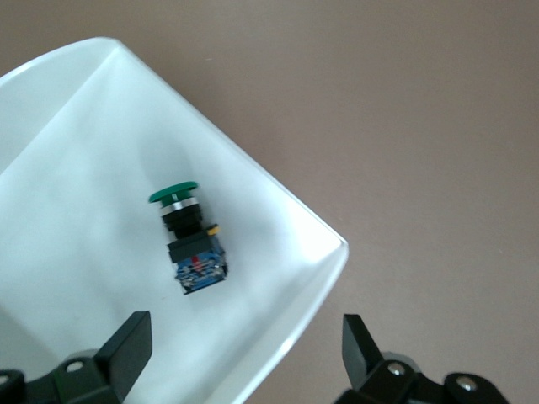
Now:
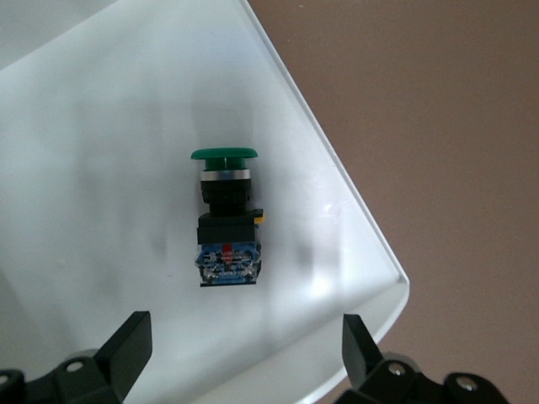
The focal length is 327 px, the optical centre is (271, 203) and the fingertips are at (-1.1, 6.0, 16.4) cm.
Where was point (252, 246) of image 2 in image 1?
[212, 252]
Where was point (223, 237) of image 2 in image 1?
[190, 252]
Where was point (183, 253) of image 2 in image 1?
[167, 276]
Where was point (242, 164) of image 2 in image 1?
[189, 194]
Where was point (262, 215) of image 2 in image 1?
[215, 227]
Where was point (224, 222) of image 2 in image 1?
[187, 241]
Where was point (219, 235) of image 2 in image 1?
[186, 251]
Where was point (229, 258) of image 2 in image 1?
[199, 267]
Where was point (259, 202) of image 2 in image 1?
[214, 218]
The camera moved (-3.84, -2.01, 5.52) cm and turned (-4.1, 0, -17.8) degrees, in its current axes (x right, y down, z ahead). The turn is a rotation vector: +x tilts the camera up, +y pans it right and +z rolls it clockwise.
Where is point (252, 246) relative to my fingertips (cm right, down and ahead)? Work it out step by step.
Match in image 1: (212, 252)
Lens distortion: small
Corrected for the turn = (212, 252) rotated by (4.1, 0, 17.8) degrees = (204, 208)
Parallax in x = 204 - 252 = -48 px
Pixels from centre = 204 - 271 = -67 px
Depth = (focal length * move right - pixels from centre * move ahead) / parallax = (327 * (-3.84) - (-67) * 5.52) / (-48) = (-1255.68 - (-369.84)) / (-48) = -885.84 / (-48) = 18.5 cm
Right of the camera = (x - centre x) * depth / focal length = (252 - 271) * 18.5 / 327 = -1.1 cm
Down from the camera = (y - centre y) * depth / focal length = (246 - 203) * 18.5 / 327 = 2.4 cm
From the fingertips = (right, down, depth) - fingertips = (-1.1, 2.4, 18.5) - (-1.1, 6.0, 16.4) = (0.0, -3.6, 2.1) cm
Between the fingers? no
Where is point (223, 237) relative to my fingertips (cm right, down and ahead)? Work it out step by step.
Match in image 1: (190, 252)
Lens distortion: small
Corrected for the turn = (190, 252) rotated by (4.1, 0, 17.8) degrees = (183, 202)
Parallax in x = 183 - 223 = -40 px
Pixels from centre = 183 - 271 = -88 px
Depth = (focal length * move right - pixels from centre * move ahead) / parallax = (327 * (-3.84) - (-88) * 5.52) / (-40) = (-1255.68 - (-485.76)) / (-40) = -769.92 / (-40) = 19.2 cm
Right of the camera = (x - centre x) * depth / focal length = (223 - 271) * 19.2 / 327 = -2.8 cm
Down from the camera = (y - centre y) * depth / focal length = (237 - 203) * 19.2 / 327 = 2.0 cm
From the fingertips = (right, down, depth) - fingertips = (-2.8, 2.0, 19.2) - (-1.1, 6.0, 16.4) = (-1.7, -4.0, 2.8) cm
Between the fingers? no
